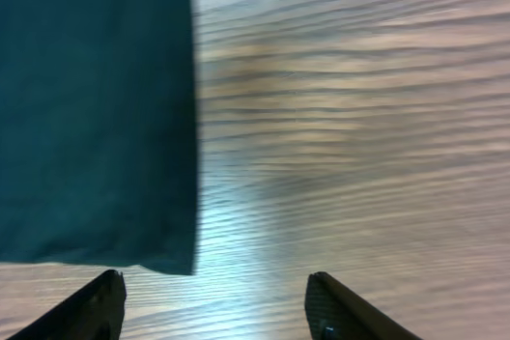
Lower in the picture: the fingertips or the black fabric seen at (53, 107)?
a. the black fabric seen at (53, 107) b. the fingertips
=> b
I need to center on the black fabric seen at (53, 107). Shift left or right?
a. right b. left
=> b
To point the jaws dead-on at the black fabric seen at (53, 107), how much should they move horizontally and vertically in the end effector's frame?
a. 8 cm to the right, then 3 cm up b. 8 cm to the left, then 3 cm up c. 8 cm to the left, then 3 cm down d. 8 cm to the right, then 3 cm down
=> b
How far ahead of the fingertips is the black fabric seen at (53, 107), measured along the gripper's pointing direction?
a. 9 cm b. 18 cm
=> a
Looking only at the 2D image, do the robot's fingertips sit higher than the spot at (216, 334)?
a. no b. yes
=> b
